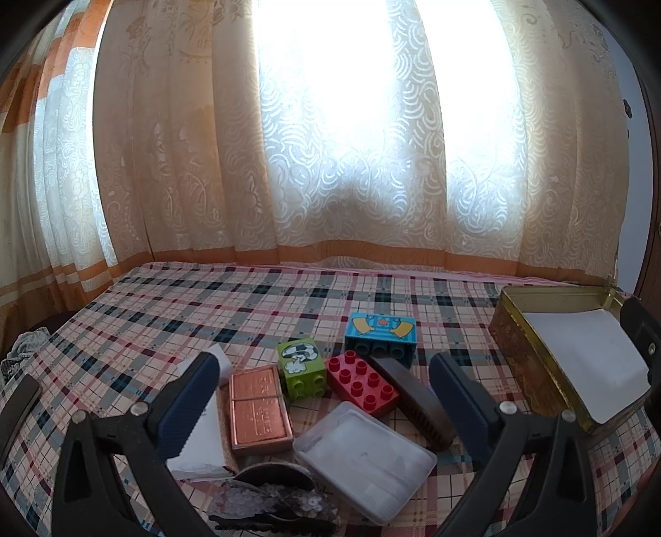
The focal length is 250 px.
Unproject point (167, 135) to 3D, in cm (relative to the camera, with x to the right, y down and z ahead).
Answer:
(-28.0, -26.3, 33.1)

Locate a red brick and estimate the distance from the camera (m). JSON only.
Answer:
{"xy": [364, 386], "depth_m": 0.178}

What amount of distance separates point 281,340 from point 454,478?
20.5 centimetres

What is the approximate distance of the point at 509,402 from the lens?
0.06 meters

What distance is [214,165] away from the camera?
35.3 cm

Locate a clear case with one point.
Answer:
(366, 455)

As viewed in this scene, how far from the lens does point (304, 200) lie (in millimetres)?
366

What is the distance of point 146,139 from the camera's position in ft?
1.09

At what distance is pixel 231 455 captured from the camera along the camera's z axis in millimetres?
130

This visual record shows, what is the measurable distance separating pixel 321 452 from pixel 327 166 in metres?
0.36

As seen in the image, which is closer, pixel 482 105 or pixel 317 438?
pixel 317 438

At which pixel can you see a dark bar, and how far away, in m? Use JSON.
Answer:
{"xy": [413, 401], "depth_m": 0.155}

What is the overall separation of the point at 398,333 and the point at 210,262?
0.38 metres

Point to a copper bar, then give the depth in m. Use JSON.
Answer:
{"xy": [258, 409], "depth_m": 0.160}

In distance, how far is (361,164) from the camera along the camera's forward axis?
35.0 centimetres

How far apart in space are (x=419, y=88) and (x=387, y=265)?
0.28 m

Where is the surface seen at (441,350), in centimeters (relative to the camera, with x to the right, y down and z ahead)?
(11.8, 6.7, 22.8)

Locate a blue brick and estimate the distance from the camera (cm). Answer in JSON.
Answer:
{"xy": [380, 337], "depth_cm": 20.8}

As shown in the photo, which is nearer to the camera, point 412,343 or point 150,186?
point 412,343

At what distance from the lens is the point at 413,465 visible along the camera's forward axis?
4.43 inches

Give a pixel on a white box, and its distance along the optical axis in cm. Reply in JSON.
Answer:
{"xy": [203, 438], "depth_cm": 12.7}

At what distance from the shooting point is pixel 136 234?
1.434 ft

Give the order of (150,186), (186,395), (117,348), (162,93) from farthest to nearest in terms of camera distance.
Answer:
1. (150,186)
2. (162,93)
3. (117,348)
4. (186,395)
